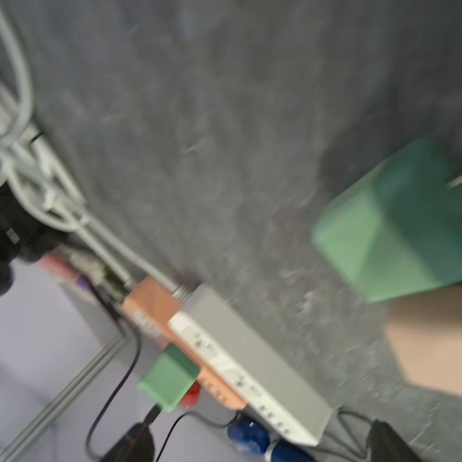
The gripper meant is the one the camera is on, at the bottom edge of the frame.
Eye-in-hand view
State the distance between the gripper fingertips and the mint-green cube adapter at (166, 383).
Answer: roughly 214 mm
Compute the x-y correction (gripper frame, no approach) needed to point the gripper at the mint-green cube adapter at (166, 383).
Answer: 87 mm left, 130 mm down
